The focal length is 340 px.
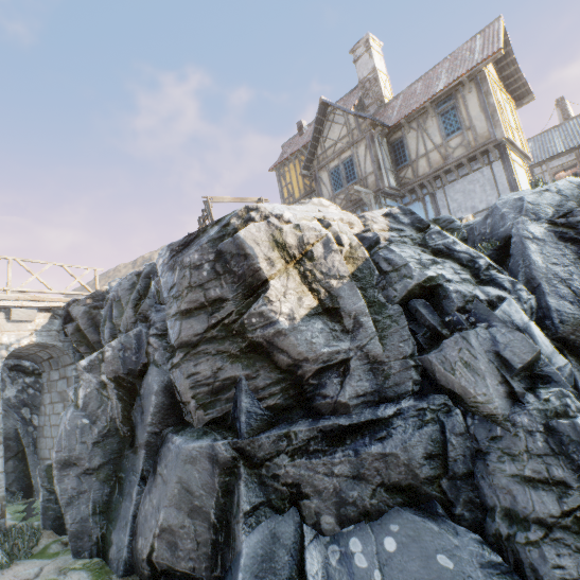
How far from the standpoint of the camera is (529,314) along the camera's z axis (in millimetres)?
6683

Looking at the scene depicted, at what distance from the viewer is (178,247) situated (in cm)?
788

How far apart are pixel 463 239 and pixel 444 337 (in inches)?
184

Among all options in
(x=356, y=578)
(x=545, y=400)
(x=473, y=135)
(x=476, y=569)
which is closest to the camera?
(x=476, y=569)

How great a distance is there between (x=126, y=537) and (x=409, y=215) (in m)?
9.29

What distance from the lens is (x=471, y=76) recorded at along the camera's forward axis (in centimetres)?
1452

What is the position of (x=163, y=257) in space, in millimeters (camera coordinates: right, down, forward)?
(-3067, -784, 8166)

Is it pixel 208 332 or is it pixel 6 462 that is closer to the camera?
pixel 208 332

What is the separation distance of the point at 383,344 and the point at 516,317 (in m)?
2.42

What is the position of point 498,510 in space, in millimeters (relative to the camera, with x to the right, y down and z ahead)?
(2978, 3158, 4818)

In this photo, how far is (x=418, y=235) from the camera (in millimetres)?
7888

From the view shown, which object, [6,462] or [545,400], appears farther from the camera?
[6,462]

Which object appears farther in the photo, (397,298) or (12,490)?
(12,490)

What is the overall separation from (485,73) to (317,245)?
13.1 meters

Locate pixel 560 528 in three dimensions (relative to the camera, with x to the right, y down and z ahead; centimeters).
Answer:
(355, 315, 445)

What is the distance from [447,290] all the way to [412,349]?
4.10 feet

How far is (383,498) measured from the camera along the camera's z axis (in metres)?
5.42

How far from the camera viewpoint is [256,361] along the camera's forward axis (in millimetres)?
6568

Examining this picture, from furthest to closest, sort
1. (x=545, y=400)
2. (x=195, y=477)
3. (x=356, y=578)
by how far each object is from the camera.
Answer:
(x=195, y=477) → (x=545, y=400) → (x=356, y=578)

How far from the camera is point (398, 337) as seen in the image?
632cm

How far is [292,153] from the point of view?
22550 mm

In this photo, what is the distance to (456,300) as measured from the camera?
6142mm

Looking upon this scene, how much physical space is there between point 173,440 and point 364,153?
1553 centimetres
